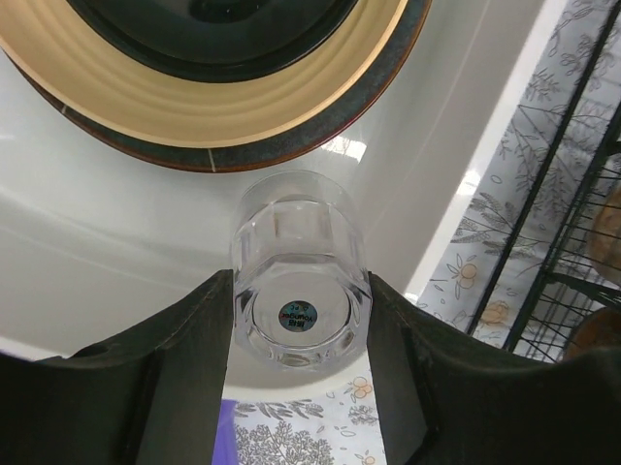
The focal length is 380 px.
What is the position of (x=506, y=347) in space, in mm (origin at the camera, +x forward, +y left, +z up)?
(216, -117, -64)

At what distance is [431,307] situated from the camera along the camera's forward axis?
0.834 ft

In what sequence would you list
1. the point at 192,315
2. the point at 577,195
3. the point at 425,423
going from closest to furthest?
the point at 425,423, the point at 192,315, the point at 577,195

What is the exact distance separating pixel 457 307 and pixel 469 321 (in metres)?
0.01

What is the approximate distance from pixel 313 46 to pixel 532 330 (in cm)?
23.6

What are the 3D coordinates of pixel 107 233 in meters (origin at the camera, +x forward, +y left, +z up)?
(0.224, 0.116, 0.001)

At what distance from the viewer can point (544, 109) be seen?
0.728ft

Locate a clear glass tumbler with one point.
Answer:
(295, 232)

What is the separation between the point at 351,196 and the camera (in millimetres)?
223

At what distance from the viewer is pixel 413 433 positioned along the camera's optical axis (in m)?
0.08

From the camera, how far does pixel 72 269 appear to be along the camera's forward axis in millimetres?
205

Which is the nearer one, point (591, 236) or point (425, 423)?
point (425, 423)

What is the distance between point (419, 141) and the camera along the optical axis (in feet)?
0.61

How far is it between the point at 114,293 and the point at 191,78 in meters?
0.12

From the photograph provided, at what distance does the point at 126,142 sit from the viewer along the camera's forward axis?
0.18 m

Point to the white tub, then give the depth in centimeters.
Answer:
[116,253], 22.5 centimeters

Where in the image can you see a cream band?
(194, 88)

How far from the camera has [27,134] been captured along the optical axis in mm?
207

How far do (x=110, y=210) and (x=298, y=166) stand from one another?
11.3cm

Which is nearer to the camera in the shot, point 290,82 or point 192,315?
point 192,315
